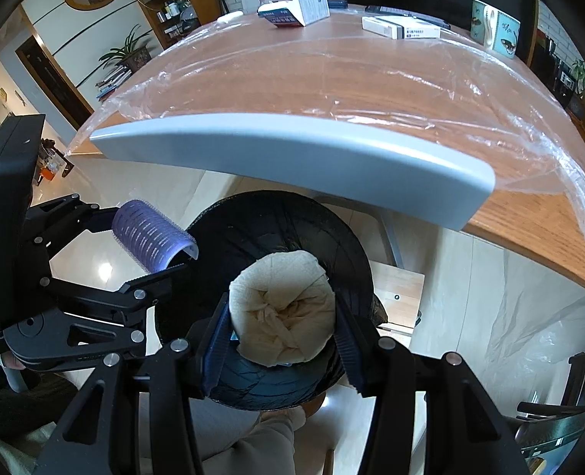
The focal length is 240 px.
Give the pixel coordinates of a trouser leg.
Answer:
(252,441)

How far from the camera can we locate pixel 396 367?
0.202 feet

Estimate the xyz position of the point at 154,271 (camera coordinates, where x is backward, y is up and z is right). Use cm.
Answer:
(-13.9, -2.3, -9.3)

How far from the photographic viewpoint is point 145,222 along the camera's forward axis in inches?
5.81

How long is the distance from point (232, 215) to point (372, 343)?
0.24 metres

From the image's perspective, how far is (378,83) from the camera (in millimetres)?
124

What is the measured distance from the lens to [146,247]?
0.460 ft

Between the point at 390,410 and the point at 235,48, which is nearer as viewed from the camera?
the point at 390,410

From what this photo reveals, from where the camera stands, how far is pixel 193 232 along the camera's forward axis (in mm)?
269

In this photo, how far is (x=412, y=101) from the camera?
0.11 metres

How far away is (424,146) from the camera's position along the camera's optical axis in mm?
72

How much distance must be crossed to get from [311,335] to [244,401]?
15.9cm

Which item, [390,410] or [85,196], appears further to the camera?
[85,196]

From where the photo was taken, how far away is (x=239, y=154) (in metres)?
0.11

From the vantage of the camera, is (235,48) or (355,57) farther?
(235,48)

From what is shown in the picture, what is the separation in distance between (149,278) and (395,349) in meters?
0.13

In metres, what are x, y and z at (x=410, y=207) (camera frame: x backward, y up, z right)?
(-0.095, 0.013, 0.052)

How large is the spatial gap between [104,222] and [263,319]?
154 mm
